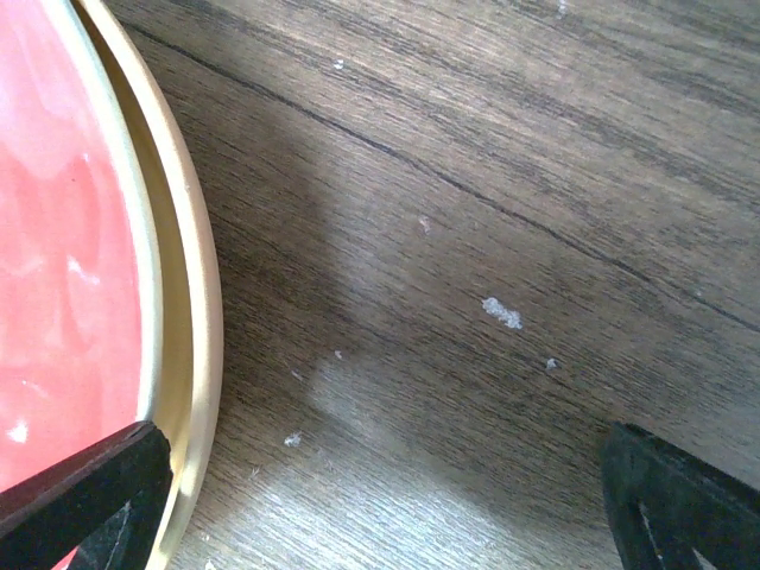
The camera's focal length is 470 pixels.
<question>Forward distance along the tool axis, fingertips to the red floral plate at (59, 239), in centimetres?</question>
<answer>3.9 centimetres ahead.</answer>
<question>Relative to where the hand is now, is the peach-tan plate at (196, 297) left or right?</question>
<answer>Left!</answer>
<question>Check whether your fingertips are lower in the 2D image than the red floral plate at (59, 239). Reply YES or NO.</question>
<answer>YES.</answer>
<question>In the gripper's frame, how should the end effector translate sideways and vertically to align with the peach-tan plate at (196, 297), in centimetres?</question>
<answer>To center the peach-tan plate at (196, 297) on the tool axis, the gripper moves 3.6 centimetres to the left and 3.2 centimetres up.</answer>
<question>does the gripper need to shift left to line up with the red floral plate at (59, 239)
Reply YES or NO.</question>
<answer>YES</answer>
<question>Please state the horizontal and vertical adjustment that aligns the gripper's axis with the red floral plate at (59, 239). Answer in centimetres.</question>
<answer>Move the gripper 8.3 centimetres to the left and 3.2 centimetres up.</answer>
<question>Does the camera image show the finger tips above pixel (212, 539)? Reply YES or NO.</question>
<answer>YES.</answer>
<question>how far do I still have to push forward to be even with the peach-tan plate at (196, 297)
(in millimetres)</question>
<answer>That'd be 6 millimetres.</answer>
